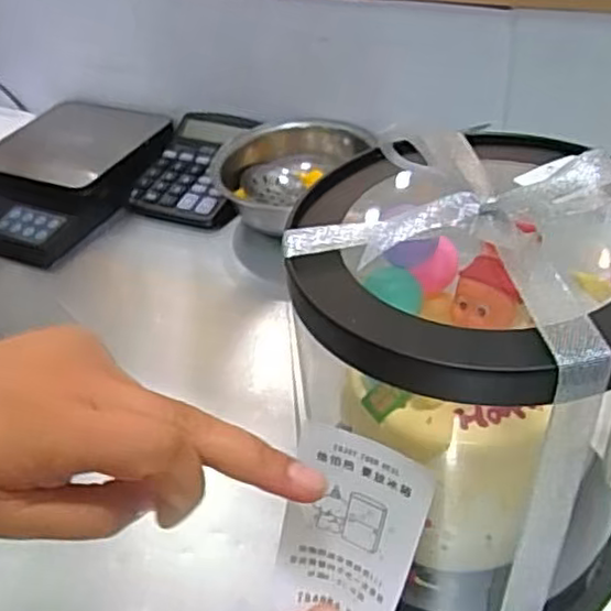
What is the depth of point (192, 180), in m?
0.75
